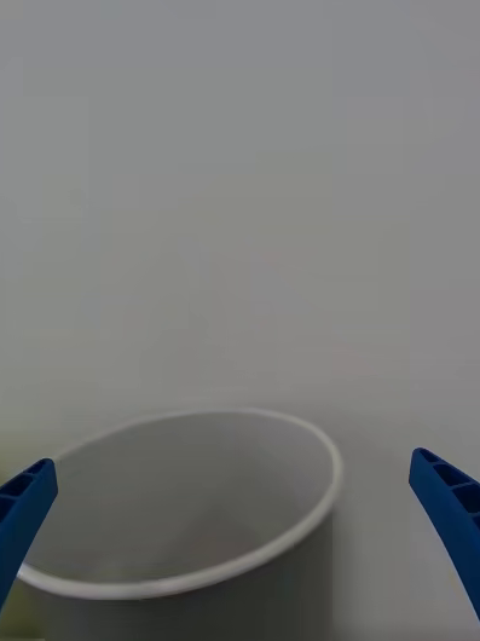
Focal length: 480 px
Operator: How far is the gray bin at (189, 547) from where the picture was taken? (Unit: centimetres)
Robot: 36.6 centimetres
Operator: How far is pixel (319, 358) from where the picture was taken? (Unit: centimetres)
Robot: 37.0 centimetres
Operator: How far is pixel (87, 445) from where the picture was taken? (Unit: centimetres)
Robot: 34.5 centimetres
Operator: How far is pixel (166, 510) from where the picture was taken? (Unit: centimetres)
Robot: 36.2 centimetres
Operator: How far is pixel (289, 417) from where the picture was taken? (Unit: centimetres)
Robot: 34.5 centimetres
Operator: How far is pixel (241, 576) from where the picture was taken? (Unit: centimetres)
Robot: 20.5 centimetres
